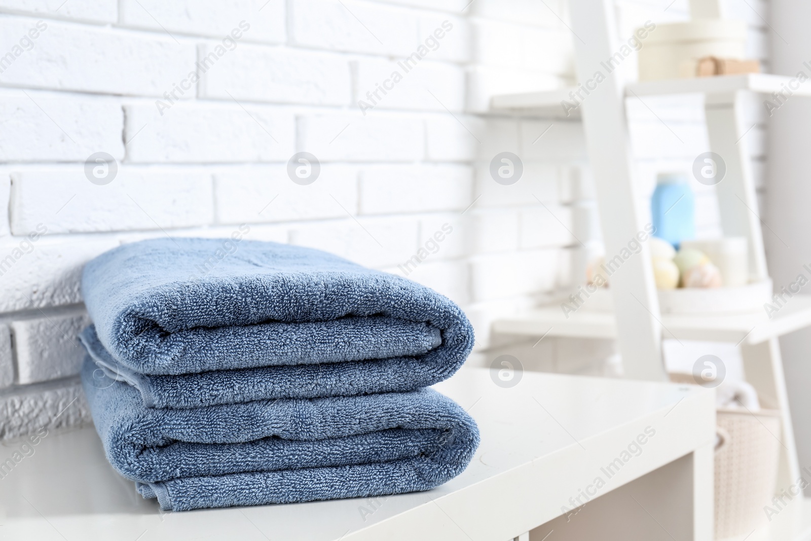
(1) Any idea how wide the blue bottle is?
Solution: around 72 millimeters
(2) Let me know the length of the blue bottle.
Solution: around 123 millimeters
(3) how far the blue bottle at (673, 208) from the folded terry towel at (280, 444)
Solution: around 1063 millimeters
